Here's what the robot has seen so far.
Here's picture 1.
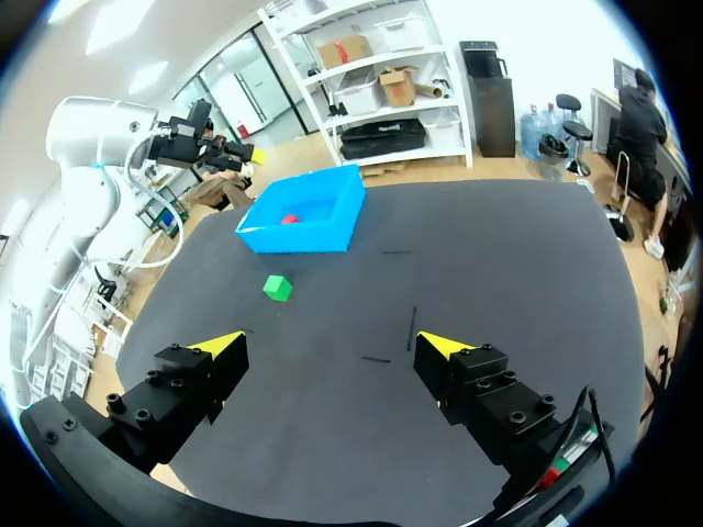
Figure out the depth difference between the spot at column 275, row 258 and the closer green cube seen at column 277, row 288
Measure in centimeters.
9.9 centimetres

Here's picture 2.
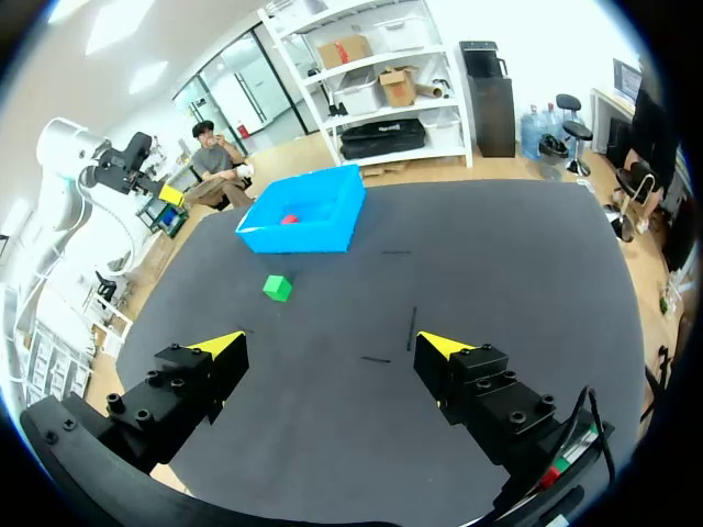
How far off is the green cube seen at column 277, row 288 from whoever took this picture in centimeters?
35.1 centimetres

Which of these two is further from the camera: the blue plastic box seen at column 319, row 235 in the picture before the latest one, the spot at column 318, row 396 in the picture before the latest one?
the blue plastic box seen at column 319, row 235 in the picture before the latest one

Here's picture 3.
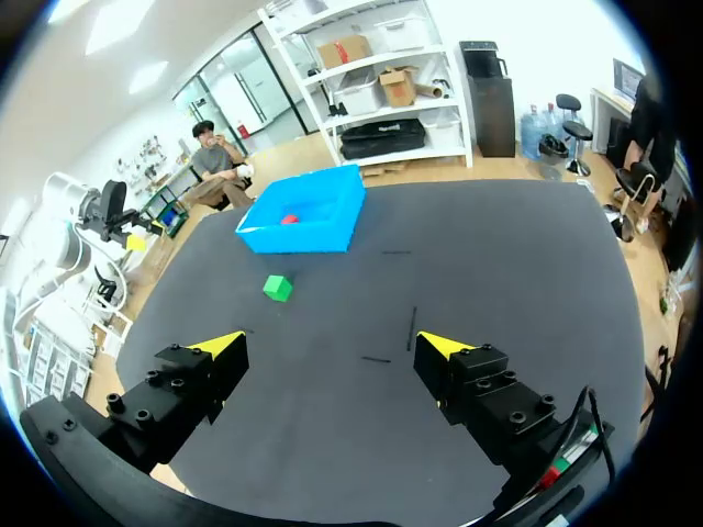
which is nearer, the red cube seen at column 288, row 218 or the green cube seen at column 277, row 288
the green cube

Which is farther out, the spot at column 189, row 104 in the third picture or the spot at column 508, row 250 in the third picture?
the spot at column 189, row 104 in the third picture

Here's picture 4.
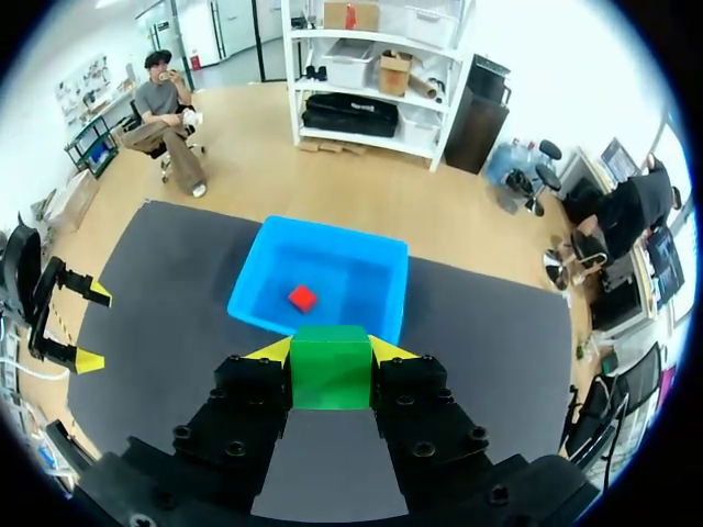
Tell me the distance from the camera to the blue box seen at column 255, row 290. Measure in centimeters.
34.6 centimetres

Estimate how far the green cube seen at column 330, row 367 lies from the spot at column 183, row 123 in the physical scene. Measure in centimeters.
168.8 centimetres

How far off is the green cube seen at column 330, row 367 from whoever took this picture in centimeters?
9.0 centimetres

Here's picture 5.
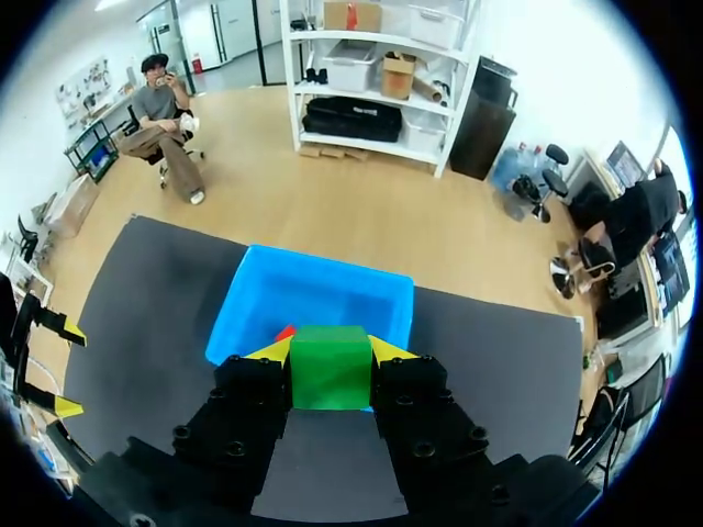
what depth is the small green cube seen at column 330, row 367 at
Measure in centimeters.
9.0 centimetres

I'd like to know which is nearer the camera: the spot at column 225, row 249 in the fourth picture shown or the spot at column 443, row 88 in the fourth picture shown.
the spot at column 225, row 249 in the fourth picture shown

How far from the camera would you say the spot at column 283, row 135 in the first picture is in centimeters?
356.9 centimetres

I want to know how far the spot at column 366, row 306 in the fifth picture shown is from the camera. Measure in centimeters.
33.6 centimetres

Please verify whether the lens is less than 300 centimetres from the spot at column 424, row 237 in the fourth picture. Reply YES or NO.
YES

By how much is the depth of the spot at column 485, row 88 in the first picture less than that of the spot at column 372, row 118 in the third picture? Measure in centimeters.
76.6 centimetres

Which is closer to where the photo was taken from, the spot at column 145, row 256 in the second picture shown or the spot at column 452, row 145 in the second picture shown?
the spot at column 452, row 145 in the second picture shown

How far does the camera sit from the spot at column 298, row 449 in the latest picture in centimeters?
22.9 centimetres

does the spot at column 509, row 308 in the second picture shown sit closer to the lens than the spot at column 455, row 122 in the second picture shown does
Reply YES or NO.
YES

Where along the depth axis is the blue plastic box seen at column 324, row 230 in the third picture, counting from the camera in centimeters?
35.1 centimetres

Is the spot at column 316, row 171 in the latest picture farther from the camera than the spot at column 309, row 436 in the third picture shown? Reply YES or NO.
YES

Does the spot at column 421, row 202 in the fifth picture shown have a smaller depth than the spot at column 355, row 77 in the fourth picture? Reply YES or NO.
NO

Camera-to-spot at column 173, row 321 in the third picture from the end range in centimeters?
44.9 centimetres

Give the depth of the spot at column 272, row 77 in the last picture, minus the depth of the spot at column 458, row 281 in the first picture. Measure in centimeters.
217.2 centimetres

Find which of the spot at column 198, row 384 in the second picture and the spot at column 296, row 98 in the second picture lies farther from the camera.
the spot at column 296, row 98 in the second picture

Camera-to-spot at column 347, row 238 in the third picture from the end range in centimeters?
38.5 centimetres

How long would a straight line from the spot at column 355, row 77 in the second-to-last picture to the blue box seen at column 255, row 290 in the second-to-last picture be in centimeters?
138.4 centimetres

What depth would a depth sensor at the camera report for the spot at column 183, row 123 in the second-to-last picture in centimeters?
108.6 centimetres

